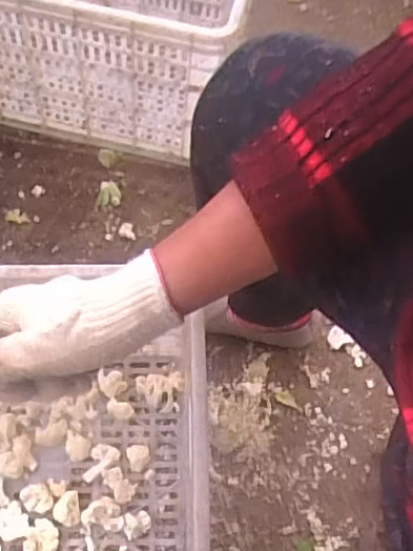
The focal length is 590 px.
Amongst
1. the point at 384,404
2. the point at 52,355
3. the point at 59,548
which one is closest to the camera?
the point at 52,355

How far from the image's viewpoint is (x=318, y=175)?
365mm

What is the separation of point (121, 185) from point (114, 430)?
1.376ft

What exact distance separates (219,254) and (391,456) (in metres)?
0.18

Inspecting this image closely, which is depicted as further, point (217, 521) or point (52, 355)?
point (217, 521)

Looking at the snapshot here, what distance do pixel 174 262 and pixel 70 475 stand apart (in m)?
0.51

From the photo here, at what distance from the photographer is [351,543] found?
76.5cm

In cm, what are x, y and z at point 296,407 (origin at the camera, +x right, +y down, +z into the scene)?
(13.0, 19.1, 84.8)

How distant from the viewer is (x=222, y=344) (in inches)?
34.26

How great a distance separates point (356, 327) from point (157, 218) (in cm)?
56.1

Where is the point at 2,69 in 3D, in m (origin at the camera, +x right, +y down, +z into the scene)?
(-0.331, -0.330, 0.981)

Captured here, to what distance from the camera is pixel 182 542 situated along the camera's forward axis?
0.75 metres

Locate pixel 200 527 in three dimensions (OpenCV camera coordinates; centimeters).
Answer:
(-0.6, 23.2, 52.5)

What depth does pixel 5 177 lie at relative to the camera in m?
1.03

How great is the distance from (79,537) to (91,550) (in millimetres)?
24

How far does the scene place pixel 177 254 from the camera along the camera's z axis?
37.1 cm

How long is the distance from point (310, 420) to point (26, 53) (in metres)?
0.69

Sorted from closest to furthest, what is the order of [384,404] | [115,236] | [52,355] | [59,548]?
1. [52,355]
2. [59,548]
3. [384,404]
4. [115,236]

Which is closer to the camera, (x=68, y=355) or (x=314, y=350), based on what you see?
(x=68, y=355)

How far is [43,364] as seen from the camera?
36.3 cm

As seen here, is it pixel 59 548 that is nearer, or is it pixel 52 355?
pixel 52 355

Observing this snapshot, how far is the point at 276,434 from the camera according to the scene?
0.83m

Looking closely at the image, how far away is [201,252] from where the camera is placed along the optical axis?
0.37 metres
